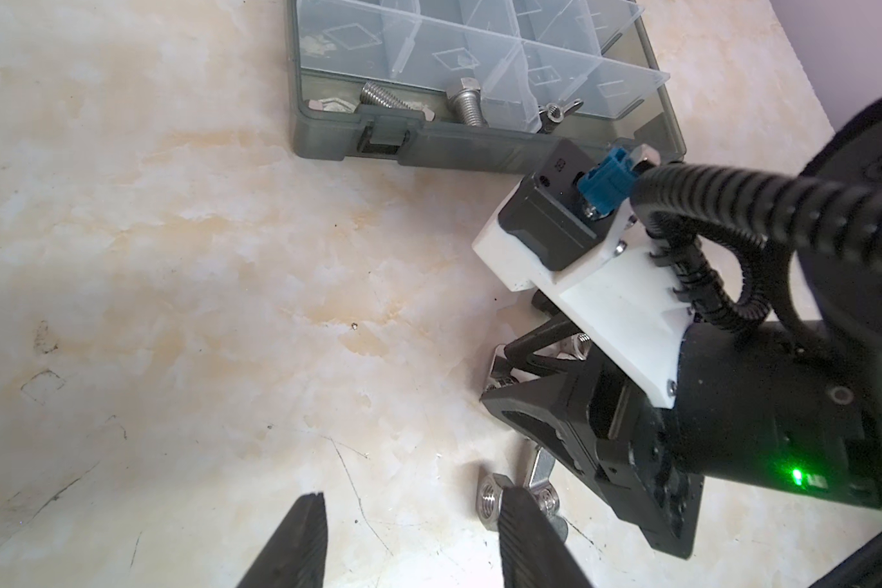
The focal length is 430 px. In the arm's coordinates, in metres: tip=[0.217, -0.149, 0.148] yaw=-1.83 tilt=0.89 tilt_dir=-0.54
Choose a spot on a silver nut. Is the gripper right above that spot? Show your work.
Silver nut: at (487, 503)
Where the gripper would land: (311, 485)
Offset right in the picture ≈ 0.096 m
Offset up in the picture ≈ -0.011 m
Picture right, in the arm's axes = (cos(yaw), sin(yaw)) = (cos(-1.83), sin(-1.83)) = (-0.256, -0.967)
Picture up, in the arm's axes = (-sin(yaw), cos(yaw)) = (0.967, -0.256)
Move = offset right × picture right + offset up × picture up = 0.096 × (-0.256, -0.967) + (-0.011) × (0.967, -0.256) = (-0.035, -0.090) m
New position = tip + move = (0.217, -0.149) + (-0.035, -0.090) = (0.182, -0.239) m
Distance to move = √((-0.035)² + (-0.090)²) = 0.097 m
Lined up (within 0.02 m)? 0.097 ≥ 0.02, so no
